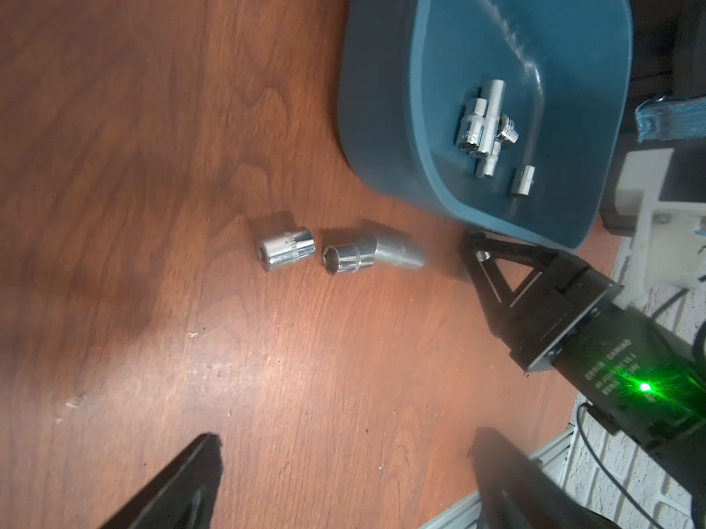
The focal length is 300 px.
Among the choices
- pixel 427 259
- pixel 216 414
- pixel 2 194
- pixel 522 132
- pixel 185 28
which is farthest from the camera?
pixel 522 132

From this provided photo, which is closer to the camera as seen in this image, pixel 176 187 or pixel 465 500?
pixel 176 187

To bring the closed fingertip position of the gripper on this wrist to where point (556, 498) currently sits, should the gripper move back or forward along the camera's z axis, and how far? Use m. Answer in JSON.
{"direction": "back", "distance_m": 0.031}

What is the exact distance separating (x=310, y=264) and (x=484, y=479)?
119 mm

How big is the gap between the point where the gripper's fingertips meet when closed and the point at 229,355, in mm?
83

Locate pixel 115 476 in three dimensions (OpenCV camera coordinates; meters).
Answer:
(-0.103, 0.086, 0.127)

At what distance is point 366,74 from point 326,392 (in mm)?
170

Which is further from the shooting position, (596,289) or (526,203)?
(526,203)

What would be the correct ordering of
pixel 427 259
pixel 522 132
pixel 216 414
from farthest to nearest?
pixel 522 132
pixel 427 259
pixel 216 414

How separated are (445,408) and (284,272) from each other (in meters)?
0.23

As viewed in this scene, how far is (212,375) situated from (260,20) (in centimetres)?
15.5

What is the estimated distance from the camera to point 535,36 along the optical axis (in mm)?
237

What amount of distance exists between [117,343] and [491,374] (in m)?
0.35

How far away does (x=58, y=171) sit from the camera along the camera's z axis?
0.10m

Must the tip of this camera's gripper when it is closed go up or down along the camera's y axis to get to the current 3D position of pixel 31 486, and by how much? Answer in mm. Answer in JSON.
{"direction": "down", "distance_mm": 27}

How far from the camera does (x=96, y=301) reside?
113 mm

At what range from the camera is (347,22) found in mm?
149

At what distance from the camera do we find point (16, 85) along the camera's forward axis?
0.302 feet

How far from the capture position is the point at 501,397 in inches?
14.60

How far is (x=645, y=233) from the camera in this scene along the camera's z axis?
0.18 meters

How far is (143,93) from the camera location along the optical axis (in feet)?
0.36

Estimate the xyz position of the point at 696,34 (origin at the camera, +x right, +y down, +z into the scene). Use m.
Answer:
(0.231, -0.145, 0.202)

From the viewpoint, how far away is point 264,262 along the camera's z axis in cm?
14.3

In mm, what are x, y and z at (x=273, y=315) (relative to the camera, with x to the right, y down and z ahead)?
(-43, 26, 160)

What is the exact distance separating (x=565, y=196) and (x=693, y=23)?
0.12 m

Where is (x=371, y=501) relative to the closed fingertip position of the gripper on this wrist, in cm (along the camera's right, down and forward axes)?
(1.5, 13.4, 15.1)

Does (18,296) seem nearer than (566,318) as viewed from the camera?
Yes
